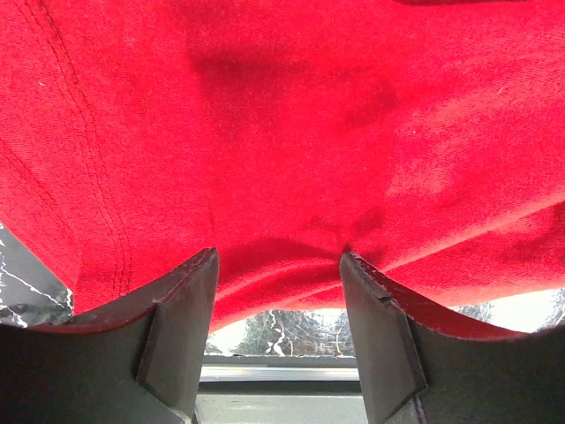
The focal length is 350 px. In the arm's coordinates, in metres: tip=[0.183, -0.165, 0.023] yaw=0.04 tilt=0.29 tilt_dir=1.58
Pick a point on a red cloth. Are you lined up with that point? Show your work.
Red cloth: pixel (283, 132)
Going straight down, the gripper lands at: (279, 247)
Error right in the image ≈ 0.001 m
Error up in the image ≈ 0.053 m
Image right, in the arm's axes = (cos(yaw), sin(yaw)) = (cos(0.04), sin(0.04)) = (0.999, 0.040)
Image up, in the arm's axes = (-sin(yaw), cos(yaw)) = (-0.040, 0.999)
Move = error right × image right + error up × image up = 0.001 × (0.999, 0.040) + 0.053 × (-0.040, 0.999) = (-0.001, 0.053) m
Goal = tip + move = (0.183, -0.165) + (-0.001, 0.053) = (0.182, -0.112) m
Length of the move = √((-0.001)² + 0.053²) = 0.053 m
Lined up (within 0.02 m)? 0.053 ≥ 0.02, so no
